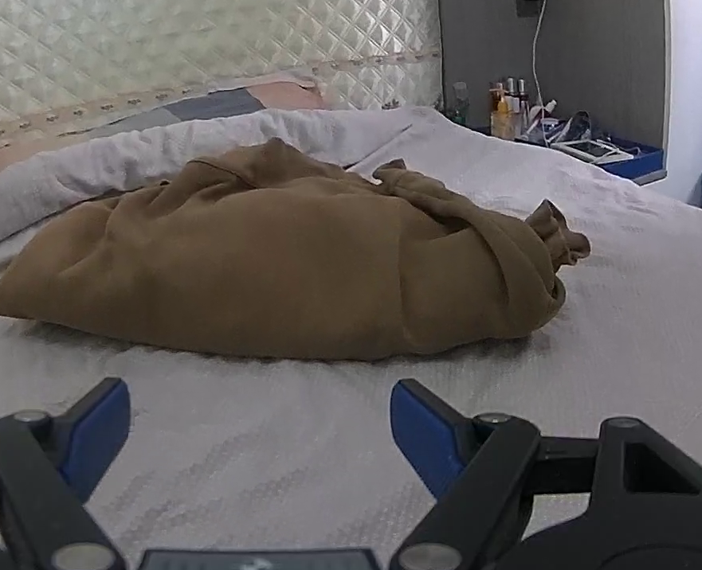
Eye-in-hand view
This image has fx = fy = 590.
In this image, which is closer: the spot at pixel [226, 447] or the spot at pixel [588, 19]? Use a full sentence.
Of the spot at pixel [226, 447] and the spot at pixel [588, 19], the camera is closer to the spot at pixel [226, 447].
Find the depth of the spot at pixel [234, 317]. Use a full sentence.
From the viewpoint of this photo, the spot at pixel [234, 317] is 52 centimeters away.
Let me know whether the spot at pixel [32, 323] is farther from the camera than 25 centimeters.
Yes
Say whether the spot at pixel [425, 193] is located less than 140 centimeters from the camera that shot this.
Yes
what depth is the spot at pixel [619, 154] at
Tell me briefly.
The depth of the spot at pixel [619, 154] is 132 centimeters.
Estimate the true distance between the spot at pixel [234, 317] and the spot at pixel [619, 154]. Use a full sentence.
From the spot at pixel [234, 317] to the spot at pixel [619, 154] it is 115 centimeters.
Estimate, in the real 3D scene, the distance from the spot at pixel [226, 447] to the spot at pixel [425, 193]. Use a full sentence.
The straight-line distance between the spot at pixel [226, 447] and the spot at pixel [425, 193] is 34 centimeters.
